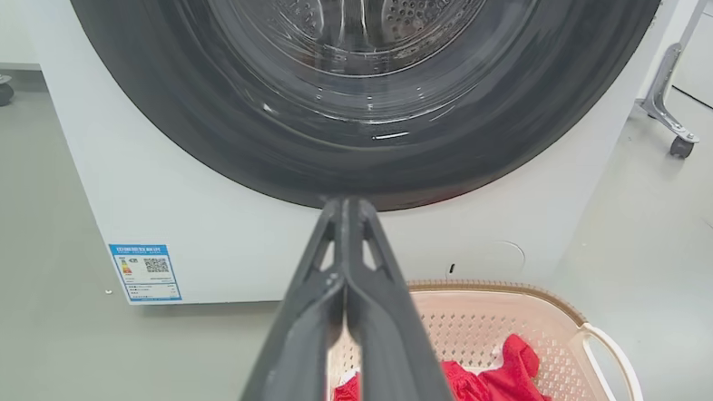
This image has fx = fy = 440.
Answer this for the image: the point at (703, 294) closer to the camera than the point at (181, 289)? True or false?
False
What's the z-distance of the point at (414, 195) from the camera?
0.467 m
Who is nearer to the camera, the point at (364, 85) or the point at (635, 208)?
The point at (364, 85)
Estimate the camera's range to the point at (7, 304).
0.595 m
What's the depth of the point at (654, 121) in this frame?
1.253 m
